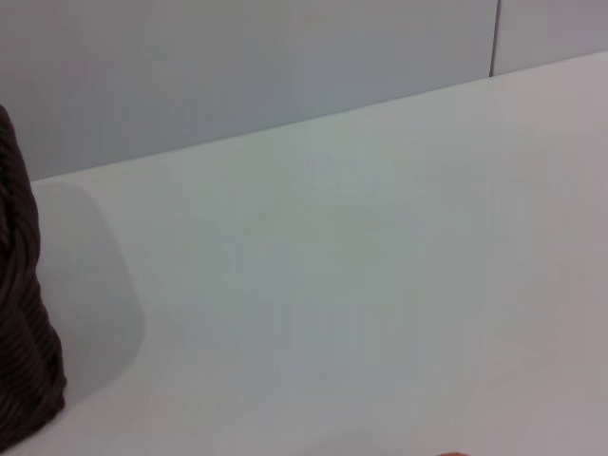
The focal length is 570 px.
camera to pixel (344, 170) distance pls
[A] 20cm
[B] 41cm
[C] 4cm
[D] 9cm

[B] 41cm

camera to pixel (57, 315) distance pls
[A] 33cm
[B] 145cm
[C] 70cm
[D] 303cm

[A] 33cm

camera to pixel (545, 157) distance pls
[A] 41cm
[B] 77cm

[A] 41cm

